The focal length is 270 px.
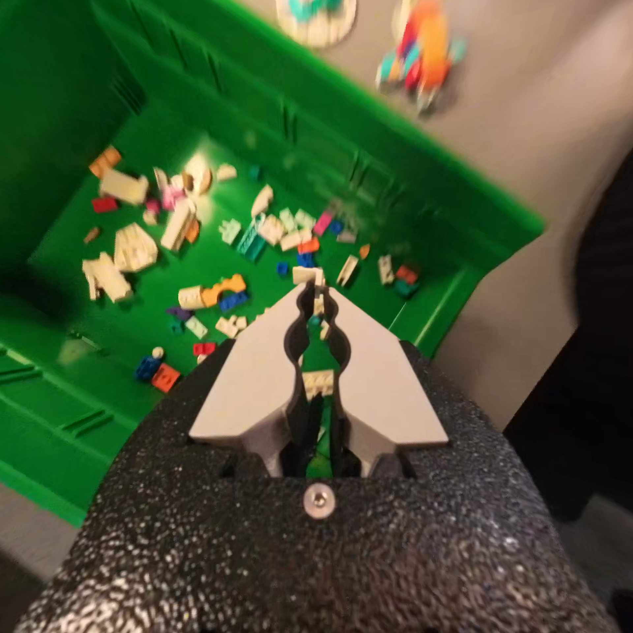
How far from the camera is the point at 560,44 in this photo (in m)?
0.229

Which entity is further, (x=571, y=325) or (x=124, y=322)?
(x=571, y=325)

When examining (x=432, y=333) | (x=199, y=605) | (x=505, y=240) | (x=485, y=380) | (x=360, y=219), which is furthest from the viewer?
(x=485, y=380)

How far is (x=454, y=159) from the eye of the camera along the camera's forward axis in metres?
0.116

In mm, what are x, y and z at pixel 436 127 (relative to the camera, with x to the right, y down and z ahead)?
(101, -159, 222)

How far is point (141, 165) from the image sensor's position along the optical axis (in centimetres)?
20.5

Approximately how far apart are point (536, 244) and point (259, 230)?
0.760 feet

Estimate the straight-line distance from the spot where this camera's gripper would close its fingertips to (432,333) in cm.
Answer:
8.0

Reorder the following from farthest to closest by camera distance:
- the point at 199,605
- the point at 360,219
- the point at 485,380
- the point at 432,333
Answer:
the point at 485,380
the point at 360,219
the point at 432,333
the point at 199,605

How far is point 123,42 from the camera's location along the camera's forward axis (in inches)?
6.50

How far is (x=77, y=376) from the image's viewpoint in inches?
6.46

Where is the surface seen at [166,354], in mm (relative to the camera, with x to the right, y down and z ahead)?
(-116, 29, 205)

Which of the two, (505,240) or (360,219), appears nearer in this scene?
(505,240)

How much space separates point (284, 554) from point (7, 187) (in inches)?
10.04

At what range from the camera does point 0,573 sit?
0.193m

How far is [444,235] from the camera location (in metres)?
0.156

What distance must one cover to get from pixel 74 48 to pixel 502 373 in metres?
0.370

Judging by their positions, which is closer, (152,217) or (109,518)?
(109,518)

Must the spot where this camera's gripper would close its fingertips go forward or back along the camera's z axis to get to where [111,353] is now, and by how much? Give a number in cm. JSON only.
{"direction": "forward", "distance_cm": 5.0}

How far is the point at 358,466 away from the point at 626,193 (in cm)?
28.7

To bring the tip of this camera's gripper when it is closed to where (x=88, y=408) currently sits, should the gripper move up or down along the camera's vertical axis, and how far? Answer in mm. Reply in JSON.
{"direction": "down", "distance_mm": 68}

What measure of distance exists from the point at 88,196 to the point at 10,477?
0.624 feet

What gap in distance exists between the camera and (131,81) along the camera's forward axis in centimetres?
19.1

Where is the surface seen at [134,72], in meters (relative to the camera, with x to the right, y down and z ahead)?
(-0.128, -0.171, 0.186)

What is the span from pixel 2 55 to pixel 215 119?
0.338 feet

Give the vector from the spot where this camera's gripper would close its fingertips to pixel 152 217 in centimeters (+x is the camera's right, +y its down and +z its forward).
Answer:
(-12.3, -6.0, 4.8)

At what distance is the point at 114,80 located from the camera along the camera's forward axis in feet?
0.601
